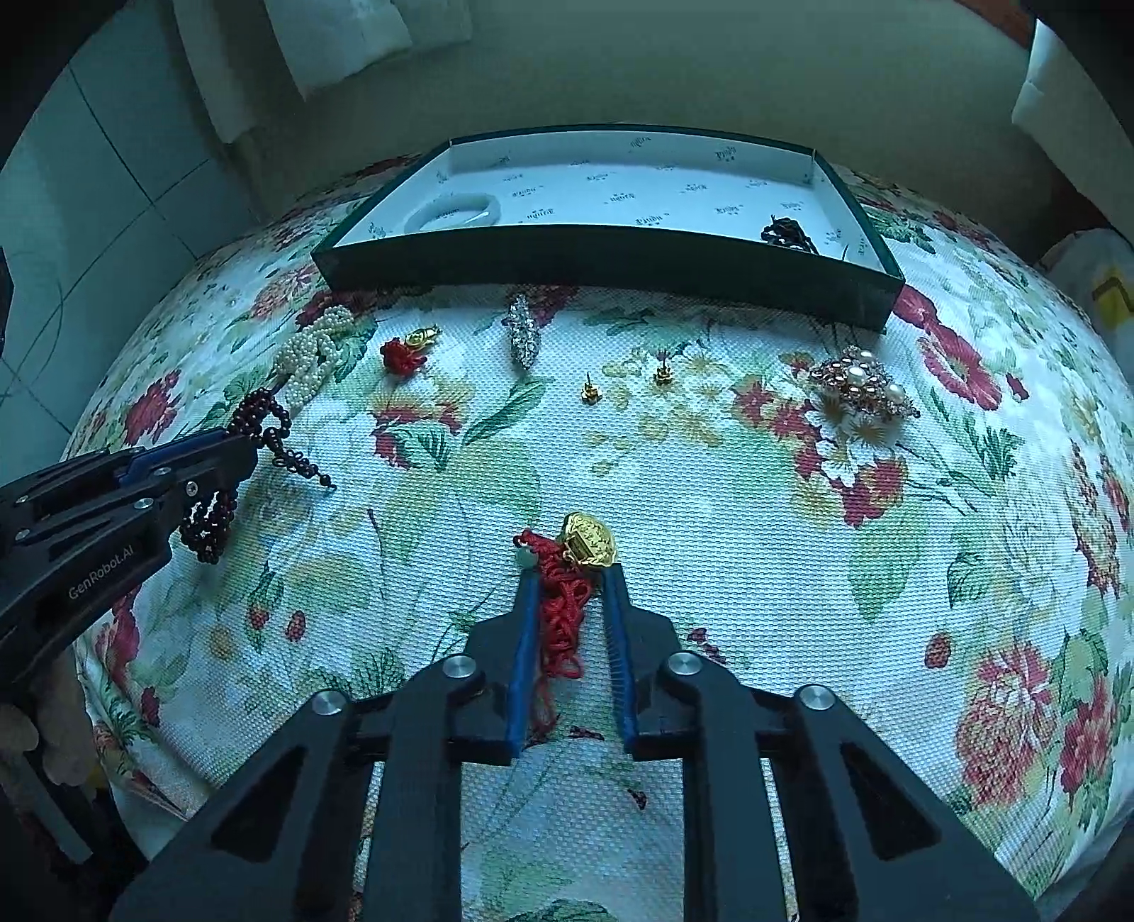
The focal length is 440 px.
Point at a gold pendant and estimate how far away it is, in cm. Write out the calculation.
Pixel: (585, 539)
Opposite edges: (558, 539), (614, 539)
Size in pixels = 614 - 558 = 56 px
Actual size ≈ 1.7 cm
Depth = focal length · actual size / size in pixels = 440 · 1.7 / 56 = 13.4 cm
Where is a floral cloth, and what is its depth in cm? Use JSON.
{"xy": [773, 497], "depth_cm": 13.8}
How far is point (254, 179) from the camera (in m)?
0.507
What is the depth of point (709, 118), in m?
0.405
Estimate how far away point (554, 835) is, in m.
0.092
